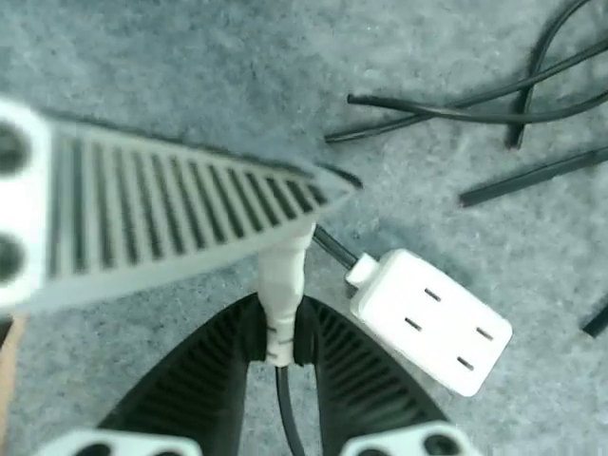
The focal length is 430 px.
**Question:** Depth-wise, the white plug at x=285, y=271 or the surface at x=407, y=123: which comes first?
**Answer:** The white plug at x=285, y=271.

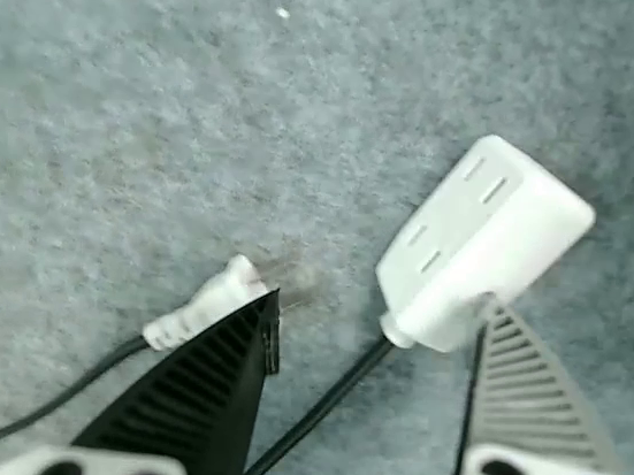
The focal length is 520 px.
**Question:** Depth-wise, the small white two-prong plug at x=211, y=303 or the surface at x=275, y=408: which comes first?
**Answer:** The small white two-prong plug at x=211, y=303.

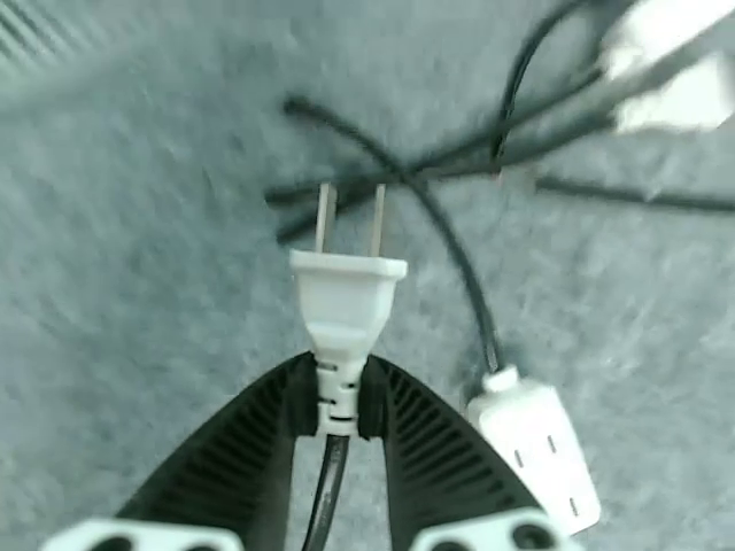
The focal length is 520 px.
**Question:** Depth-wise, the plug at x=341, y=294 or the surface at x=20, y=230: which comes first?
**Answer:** The plug at x=341, y=294.

